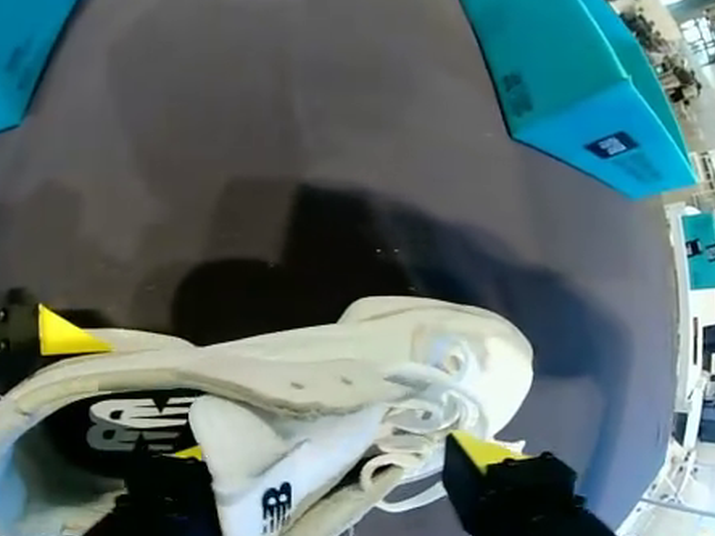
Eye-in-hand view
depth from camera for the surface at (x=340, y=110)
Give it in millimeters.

~221 mm

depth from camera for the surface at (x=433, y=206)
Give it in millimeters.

~239 mm

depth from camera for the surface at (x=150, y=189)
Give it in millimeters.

~164 mm

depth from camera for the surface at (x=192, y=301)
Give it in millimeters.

~166 mm

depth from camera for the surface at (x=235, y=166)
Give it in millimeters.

~186 mm

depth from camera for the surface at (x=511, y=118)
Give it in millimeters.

~289 mm

